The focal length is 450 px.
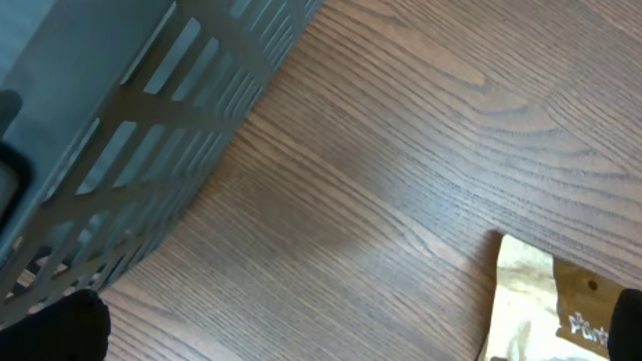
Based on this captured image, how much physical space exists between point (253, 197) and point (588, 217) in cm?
25.8

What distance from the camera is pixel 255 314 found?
0.353 meters

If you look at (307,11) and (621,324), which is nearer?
(621,324)

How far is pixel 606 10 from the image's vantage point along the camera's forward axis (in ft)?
1.069

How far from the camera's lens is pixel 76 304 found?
0.290 ft

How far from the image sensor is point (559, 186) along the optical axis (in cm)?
33.4

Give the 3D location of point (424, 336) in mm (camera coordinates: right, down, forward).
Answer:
(79, 119, 345)

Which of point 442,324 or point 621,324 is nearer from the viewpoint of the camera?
point 621,324

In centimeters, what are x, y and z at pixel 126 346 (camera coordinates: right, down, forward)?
(-14.9, 12.7, 36.1)

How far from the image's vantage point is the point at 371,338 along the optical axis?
348mm

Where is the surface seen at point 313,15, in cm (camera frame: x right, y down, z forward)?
(-0.5, -12.2, 32.8)

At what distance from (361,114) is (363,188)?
57 millimetres

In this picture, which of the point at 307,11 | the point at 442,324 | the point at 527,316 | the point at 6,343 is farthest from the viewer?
the point at 442,324

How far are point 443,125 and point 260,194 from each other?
14.9 centimetres

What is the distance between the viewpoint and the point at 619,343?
9.0 cm

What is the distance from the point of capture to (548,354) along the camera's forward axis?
12.23 inches

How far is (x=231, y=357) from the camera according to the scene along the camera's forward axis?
0.356 meters

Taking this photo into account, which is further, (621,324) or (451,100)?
(451,100)

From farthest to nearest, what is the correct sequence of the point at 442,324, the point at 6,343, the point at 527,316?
the point at 442,324 → the point at 527,316 → the point at 6,343

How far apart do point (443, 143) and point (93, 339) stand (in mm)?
287

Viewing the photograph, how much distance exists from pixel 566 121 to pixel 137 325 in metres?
0.366

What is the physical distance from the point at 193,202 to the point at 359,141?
0.135 m

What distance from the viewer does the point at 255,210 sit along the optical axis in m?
0.349
